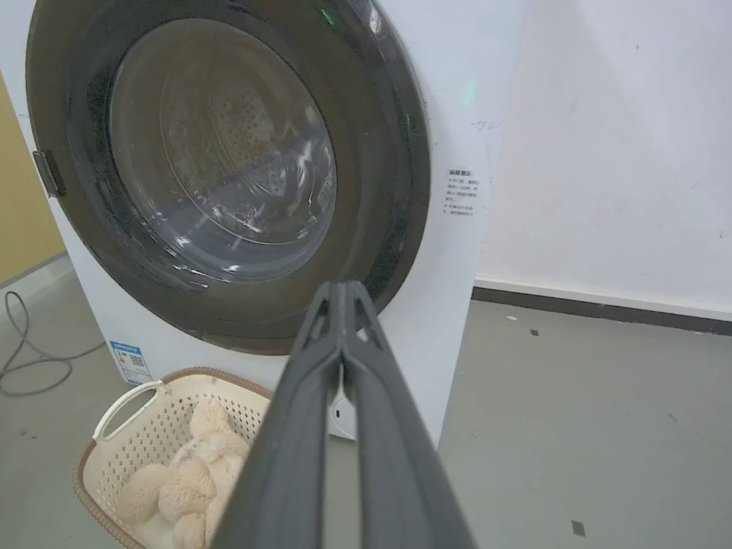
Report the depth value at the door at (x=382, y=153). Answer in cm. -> 33.1
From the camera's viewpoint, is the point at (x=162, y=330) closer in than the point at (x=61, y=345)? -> yes
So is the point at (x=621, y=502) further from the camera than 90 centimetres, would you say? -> no
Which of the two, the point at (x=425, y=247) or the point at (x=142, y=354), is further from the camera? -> point at (x=142, y=354)
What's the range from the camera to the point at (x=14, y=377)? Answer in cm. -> 72.7
